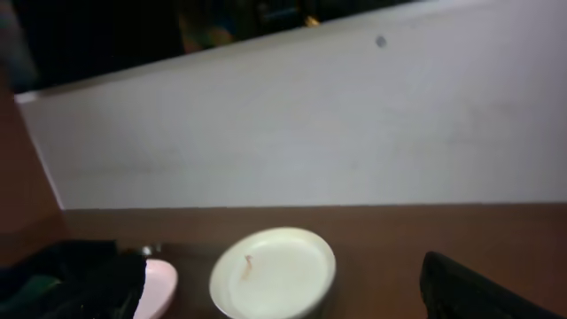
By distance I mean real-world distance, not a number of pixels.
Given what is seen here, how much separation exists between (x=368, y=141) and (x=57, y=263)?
0.70 m

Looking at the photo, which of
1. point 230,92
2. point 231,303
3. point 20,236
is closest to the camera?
point 231,303

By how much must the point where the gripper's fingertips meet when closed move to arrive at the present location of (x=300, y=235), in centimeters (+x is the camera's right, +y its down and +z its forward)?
(3.5, 9.9, 40.6)

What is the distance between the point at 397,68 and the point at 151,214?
70.2cm

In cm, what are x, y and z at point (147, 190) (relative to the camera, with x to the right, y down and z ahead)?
(-38.4, 9.1, 82.4)

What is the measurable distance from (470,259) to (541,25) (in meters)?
0.39

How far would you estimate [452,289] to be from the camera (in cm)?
7.7

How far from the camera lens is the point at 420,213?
571 millimetres

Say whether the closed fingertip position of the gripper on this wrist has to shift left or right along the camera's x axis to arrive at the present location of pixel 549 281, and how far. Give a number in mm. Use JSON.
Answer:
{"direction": "right", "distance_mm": 342}

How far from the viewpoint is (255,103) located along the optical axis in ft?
2.13

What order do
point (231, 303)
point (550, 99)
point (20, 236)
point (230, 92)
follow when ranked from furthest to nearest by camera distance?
point (20, 236) > point (230, 92) > point (550, 99) > point (231, 303)

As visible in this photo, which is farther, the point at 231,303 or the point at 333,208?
the point at 333,208

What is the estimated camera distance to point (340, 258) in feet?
1.56

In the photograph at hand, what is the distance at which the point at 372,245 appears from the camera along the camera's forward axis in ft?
1.63

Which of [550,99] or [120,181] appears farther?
[120,181]

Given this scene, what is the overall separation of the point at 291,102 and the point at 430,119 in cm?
27.9

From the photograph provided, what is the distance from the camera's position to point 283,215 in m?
0.66

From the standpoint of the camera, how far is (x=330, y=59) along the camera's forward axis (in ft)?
1.88

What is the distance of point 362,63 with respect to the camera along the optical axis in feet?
1.82

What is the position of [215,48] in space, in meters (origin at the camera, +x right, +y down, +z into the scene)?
(-0.147, -0.249, 0.647)

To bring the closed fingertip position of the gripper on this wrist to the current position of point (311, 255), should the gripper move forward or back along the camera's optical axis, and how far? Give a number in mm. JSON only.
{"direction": "forward", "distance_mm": 375}

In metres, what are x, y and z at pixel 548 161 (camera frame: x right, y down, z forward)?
(0.482, 0.006, 0.512)

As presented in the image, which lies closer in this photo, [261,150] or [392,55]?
[392,55]

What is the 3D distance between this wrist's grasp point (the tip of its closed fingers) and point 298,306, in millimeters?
332

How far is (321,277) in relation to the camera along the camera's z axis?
420 mm

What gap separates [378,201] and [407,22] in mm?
359

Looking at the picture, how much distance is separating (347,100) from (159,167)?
529 mm
